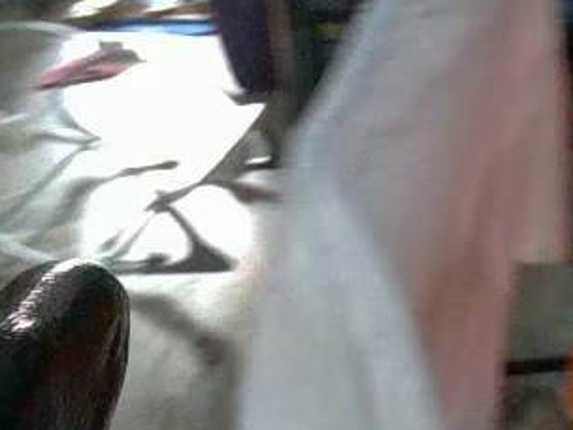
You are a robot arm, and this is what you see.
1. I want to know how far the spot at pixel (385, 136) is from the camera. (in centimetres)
42.5
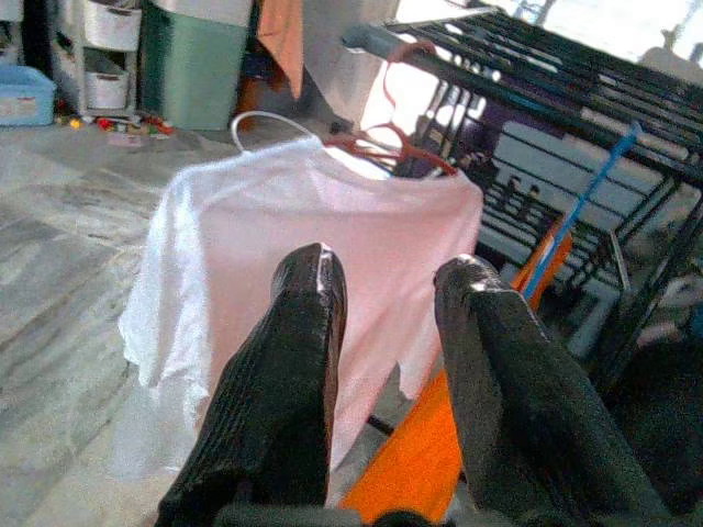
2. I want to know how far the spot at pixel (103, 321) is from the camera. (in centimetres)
110.5
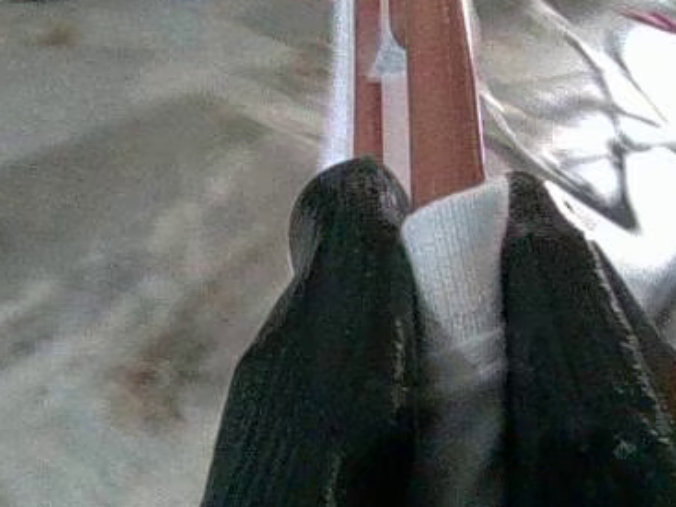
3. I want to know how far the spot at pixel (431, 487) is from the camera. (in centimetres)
6.9
